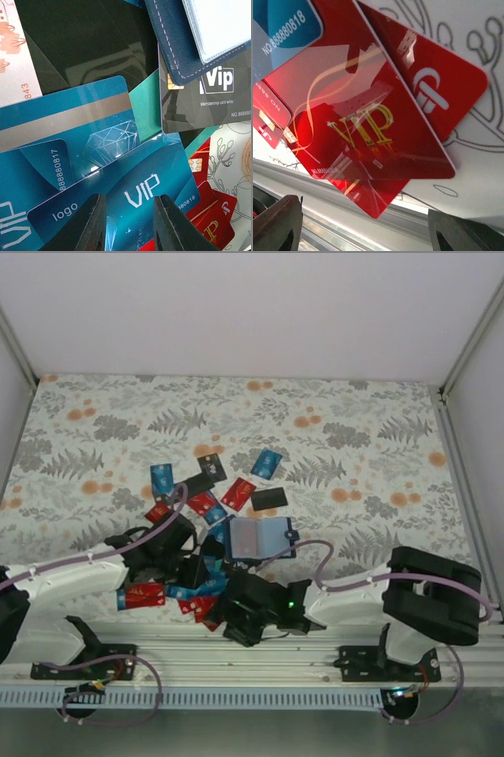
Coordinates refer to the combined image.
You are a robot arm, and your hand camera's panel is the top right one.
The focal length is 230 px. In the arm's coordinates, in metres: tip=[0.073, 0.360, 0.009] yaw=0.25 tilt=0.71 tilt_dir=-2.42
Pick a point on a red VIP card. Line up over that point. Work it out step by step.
Red VIP card: pixel (360, 130)
Going straight down, the gripper lands at: (370, 204)
Offset right in the image ≈ -0.003 m
Offset up in the image ≈ 0.042 m
Image right, in the arm's axes = (cos(yaw), sin(yaw)) = (cos(0.25), sin(0.25)) = (0.969, 0.247)
Image up, in the arm's axes = (-sin(yaw), cos(yaw)) = (-0.247, 0.969)
Move = offset right × image right + offset up × image up = -0.003 × (0.969, 0.247) + 0.042 × (-0.247, 0.969) = (-0.013, 0.040) m
Target = tip + move = (0.073, 0.360) + (-0.013, 0.040) = (0.060, 0.400) m
Length of the move = √((-0.013)² + 0.040²) = 0.042 m
Already lined up (within 0.02 m)? 0.042 ≥ 0.02, so no
